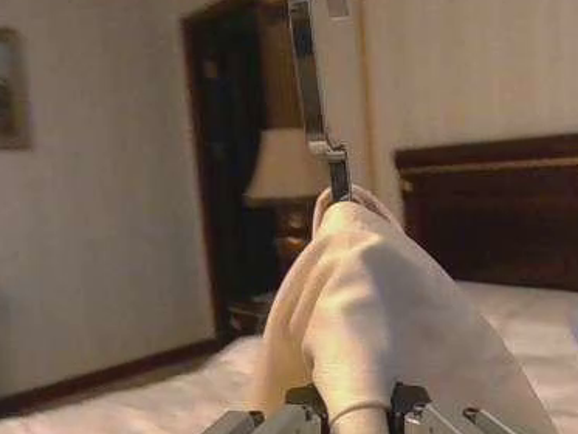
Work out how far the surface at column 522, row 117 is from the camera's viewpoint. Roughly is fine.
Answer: 213 centimeters
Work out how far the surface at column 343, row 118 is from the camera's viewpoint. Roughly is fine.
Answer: 284 centimeters
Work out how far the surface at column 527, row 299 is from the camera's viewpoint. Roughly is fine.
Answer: 191 centimeters
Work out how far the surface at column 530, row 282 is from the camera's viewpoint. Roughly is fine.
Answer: 212 centimeters
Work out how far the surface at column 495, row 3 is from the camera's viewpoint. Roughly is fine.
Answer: 217 centimeters
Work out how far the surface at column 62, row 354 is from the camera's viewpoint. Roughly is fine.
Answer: 350 centimeters
